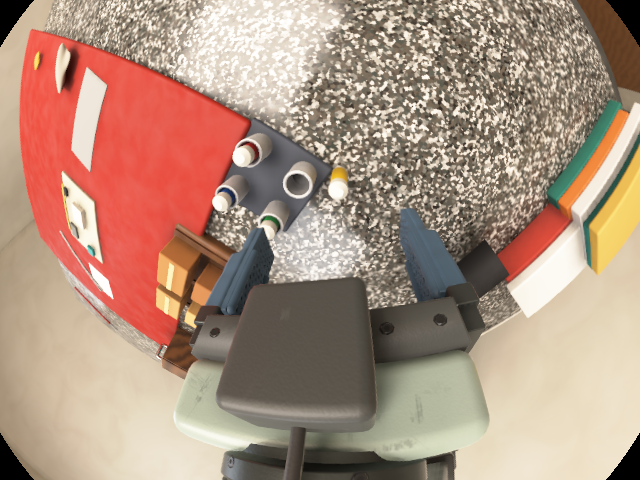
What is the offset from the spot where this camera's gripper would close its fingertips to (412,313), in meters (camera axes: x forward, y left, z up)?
(-0.092, -0.021, -0.028)

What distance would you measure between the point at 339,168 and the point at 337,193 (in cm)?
5.0

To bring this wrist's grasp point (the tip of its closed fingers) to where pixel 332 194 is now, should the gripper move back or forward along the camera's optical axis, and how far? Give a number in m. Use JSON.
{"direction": "forward", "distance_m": 0.052}

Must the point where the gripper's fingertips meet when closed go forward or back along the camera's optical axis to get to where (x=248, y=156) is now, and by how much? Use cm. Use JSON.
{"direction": "forward", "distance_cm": 3.1}

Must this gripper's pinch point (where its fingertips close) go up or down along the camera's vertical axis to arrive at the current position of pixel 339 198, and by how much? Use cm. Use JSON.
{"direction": "up", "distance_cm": 3.6}

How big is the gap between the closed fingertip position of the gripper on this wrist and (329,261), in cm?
17.4

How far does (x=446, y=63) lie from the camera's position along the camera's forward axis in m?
0.159

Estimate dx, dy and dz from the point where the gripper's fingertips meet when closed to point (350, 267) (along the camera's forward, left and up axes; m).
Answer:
(0.173, -0.036, -0.045)

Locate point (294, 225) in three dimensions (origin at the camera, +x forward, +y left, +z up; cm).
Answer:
(29.9, 3.4, 1.9)

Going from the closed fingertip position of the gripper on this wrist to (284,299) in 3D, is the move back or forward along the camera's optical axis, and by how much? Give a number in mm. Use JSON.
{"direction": "back", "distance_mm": 105}

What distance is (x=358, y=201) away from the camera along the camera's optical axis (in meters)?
0.269

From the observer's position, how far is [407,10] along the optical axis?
0.429ft

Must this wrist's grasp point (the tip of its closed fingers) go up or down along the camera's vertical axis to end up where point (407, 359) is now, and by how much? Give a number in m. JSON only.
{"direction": "down", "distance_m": 0.039}

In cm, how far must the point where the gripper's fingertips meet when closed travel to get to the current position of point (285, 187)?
9.3

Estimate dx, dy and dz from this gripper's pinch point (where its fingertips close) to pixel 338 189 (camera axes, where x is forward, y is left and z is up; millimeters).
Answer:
(47, -8, 43)

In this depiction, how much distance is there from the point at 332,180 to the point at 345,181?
0.042 feet

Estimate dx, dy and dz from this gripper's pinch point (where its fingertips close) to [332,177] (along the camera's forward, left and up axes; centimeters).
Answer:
(6.7, -0.4, 6.0)

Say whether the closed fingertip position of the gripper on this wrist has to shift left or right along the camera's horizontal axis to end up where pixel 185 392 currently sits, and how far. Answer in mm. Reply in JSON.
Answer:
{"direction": "left", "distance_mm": 53}

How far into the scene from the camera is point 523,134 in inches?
7.09

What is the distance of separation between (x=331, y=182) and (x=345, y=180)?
0.053 feet
